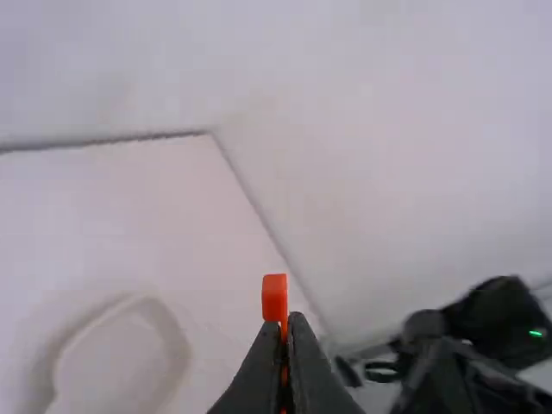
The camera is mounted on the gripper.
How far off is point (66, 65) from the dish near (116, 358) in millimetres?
The dish near (116, 358) and point (66, 65) are 361 mm apart.

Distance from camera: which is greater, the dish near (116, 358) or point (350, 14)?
Of the dish near (116, 358) and point (350, 14), the one sitting further away is point (350, 14).

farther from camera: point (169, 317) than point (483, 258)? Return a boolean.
false

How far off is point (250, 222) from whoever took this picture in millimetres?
Point (250, 222) has a depth from the camera of 927 mm.

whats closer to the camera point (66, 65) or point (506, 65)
Comparing point (66, 65) with point (506, 65), the nearer to the camera is point (66, 65).

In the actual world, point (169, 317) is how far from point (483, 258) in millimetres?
Point (169, 317) and point (483, 258) sit about 761 mm from each other.

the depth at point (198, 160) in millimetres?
The distance between the camera and point (198, 160) comes out to 857 mm.

